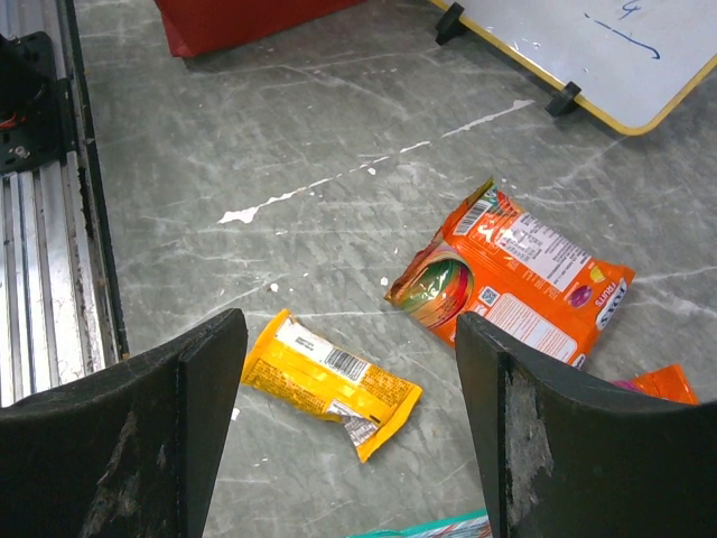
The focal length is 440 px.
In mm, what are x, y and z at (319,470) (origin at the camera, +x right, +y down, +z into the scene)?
(-34, 150, 321)

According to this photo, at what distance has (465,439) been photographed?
0.320m

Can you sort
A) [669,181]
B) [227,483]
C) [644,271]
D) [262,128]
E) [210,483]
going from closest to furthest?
1. [210,483]
2. [227,483]
3. [644,271]
4. [669,181]
5. [262,128]

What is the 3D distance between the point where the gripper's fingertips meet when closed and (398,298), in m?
0.205

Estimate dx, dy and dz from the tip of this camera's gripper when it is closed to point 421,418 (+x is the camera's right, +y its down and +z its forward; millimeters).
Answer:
(44, 97, 179)

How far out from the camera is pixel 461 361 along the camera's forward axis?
0.466ft

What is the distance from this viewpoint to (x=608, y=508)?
6.4 centimetres

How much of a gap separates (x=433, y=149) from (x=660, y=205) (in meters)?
0.205

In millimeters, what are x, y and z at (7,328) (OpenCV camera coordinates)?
(-321, 56, 389)

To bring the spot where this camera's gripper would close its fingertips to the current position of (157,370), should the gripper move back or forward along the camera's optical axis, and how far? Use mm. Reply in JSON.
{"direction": "back", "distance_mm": 61}

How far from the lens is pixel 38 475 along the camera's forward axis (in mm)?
56

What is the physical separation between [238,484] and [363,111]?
1.162 feet

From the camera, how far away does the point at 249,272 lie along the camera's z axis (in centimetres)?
38.9

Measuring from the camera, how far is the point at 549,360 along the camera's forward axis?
10.0cm

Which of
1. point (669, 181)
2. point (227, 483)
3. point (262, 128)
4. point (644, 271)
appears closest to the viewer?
point (227, 483)

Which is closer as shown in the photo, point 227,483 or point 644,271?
point 227,483

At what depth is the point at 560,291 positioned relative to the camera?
1.043ft

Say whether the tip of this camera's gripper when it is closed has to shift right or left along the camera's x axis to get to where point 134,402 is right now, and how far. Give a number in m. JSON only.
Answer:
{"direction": "left", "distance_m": 0.037}

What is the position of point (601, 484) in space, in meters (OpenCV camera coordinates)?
(0.034, 0.032, 0.064)

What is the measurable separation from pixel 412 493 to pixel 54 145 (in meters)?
0.485

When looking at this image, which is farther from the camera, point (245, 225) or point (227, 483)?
point (245, 225)

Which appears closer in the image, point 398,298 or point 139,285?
point 398,298

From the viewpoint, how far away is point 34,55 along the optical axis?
51.5 centimetres

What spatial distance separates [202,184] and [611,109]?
0.385 meters

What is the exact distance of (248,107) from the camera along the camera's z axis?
18.32 inches

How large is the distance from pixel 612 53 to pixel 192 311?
0.432m

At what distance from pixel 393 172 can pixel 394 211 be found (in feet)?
0.139
